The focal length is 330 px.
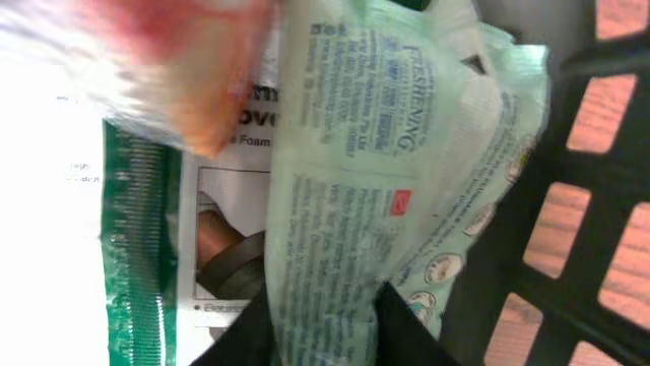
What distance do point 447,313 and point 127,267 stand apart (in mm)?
100

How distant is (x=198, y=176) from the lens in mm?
88

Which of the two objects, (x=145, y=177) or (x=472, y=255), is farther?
(x=472, y=255)

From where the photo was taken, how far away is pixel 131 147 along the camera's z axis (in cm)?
8.5

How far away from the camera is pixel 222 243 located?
0.091 meters

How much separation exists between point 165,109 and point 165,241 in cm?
4.0

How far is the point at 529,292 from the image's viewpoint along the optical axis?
99 millimetres

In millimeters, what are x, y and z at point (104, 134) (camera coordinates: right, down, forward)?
(-57, -13, 84)

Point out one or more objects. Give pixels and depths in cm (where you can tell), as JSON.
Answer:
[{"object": "pale green wipes packet", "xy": [387, 173], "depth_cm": 7.4}, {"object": "basket wall", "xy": [599, 173], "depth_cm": 8.8}, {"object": "blurred red-orange pack", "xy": [193, 71]}]

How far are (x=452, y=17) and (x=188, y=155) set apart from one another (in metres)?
0.080

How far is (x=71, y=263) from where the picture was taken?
0.088m

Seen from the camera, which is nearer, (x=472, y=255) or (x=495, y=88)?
(x=495, y=88)

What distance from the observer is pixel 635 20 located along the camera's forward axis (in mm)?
87

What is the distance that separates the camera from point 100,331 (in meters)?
0.092

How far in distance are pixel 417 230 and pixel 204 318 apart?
6.5 cm

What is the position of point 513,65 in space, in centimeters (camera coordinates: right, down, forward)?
(5.3, -3.4, 9.3)

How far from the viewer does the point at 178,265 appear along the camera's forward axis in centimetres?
9.1
